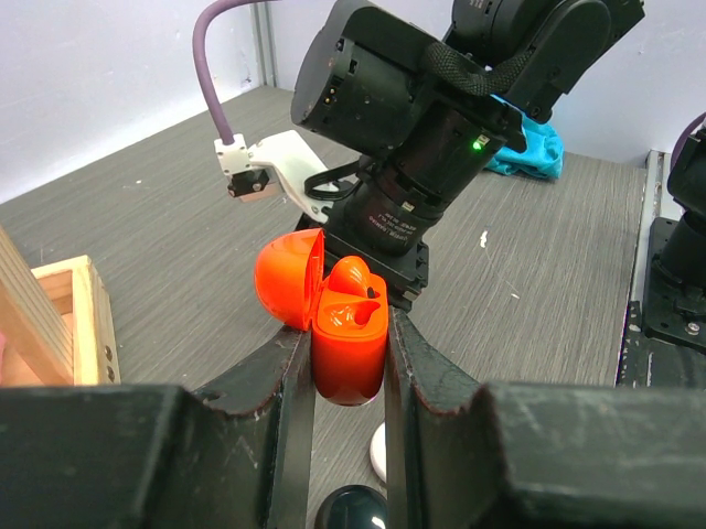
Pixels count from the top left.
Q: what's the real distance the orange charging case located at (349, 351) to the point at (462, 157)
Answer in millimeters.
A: Approximately 169 mm.
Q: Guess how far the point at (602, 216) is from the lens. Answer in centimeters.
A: Approximately 52.0 cm.
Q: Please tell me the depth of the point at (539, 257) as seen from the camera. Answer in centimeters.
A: Approximately 46.0 cm.
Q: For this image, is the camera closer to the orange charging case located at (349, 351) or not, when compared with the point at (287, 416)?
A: No.
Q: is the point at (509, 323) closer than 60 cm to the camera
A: Yes.
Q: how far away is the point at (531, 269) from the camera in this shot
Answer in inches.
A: Approximately 17.6 in.
